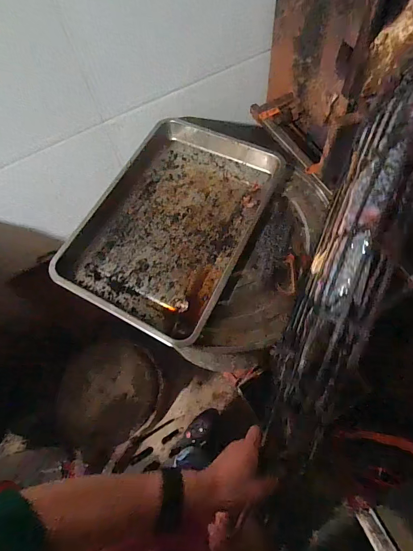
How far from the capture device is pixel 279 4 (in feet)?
2.408

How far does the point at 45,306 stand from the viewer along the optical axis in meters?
1.207

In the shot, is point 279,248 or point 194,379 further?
point 194,379

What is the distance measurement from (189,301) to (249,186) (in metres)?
0.314

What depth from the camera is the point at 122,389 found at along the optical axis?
118.0 centimetres

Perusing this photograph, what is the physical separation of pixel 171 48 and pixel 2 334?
1016 millimetres

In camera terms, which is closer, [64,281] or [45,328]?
[64,281]

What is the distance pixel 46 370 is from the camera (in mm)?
1287

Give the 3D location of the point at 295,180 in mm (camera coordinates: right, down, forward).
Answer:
(217, -231, 797)

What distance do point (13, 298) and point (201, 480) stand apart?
3.208 feet

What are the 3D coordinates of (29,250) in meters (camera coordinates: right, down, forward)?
(-0.609, -0.086, 1.128)

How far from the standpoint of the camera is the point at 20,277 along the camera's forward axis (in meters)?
1.120

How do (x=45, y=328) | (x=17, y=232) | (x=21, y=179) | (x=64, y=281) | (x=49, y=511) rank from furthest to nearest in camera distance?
(x=45, y=328)
(x=17, y=232)
(x=21, y=179)
(x=64, y=281)
(x=49, y=511)

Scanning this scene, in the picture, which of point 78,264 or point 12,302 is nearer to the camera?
point 78,264

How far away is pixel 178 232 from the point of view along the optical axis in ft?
2.486

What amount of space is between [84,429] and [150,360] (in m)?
0.345

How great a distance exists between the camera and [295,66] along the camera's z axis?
777 millimetres

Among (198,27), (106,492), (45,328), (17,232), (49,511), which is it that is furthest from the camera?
(45,328)

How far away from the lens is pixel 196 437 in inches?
47.56

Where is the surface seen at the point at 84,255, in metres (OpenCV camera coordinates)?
(-0.273, -0.044, 0.736)

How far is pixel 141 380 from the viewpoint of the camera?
3.840ft

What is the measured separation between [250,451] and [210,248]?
16.71 inches

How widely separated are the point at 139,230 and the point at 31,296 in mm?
631
